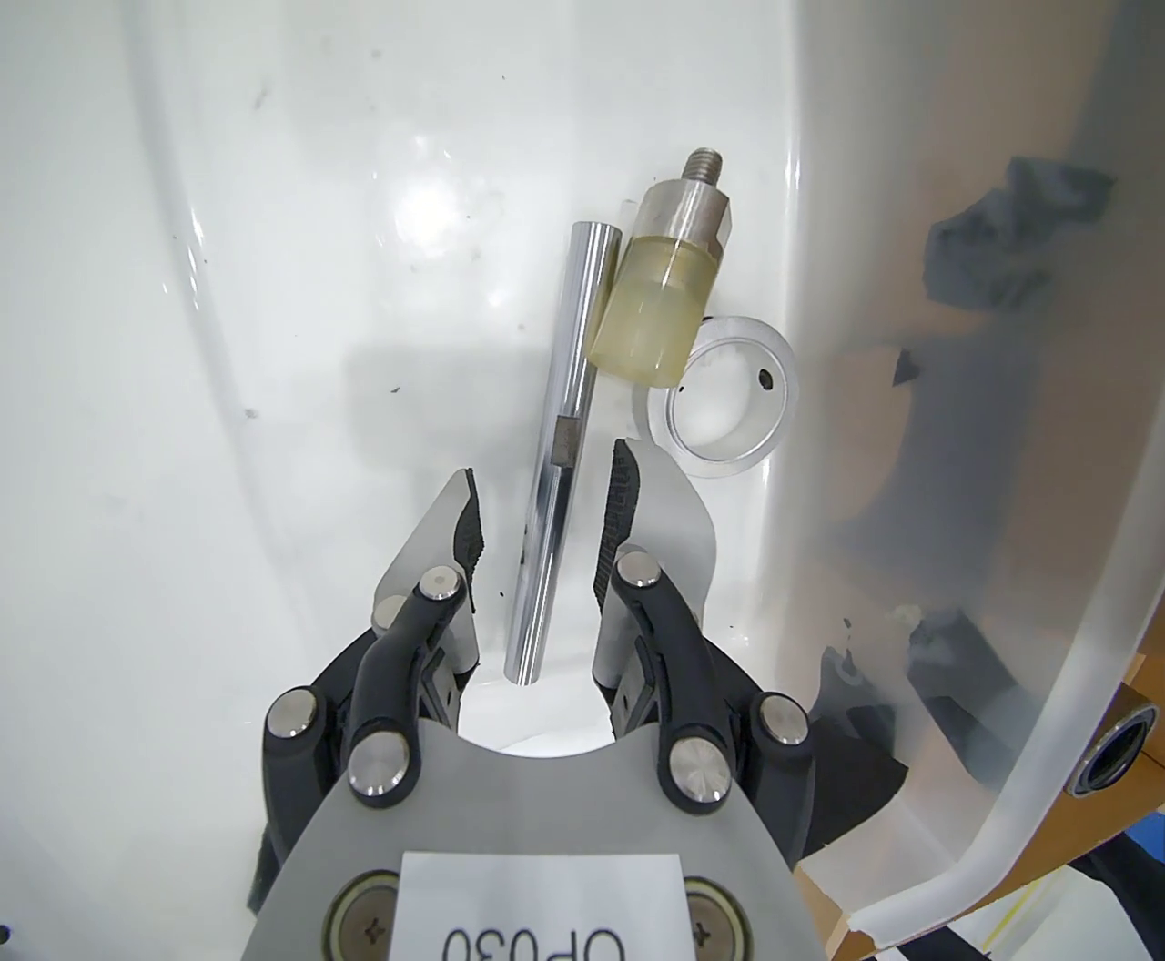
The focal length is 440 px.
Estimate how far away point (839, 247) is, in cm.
12.5
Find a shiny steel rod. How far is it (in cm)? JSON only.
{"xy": [592, 255], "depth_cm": 12.4}
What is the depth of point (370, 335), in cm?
12.8
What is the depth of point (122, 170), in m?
0.106
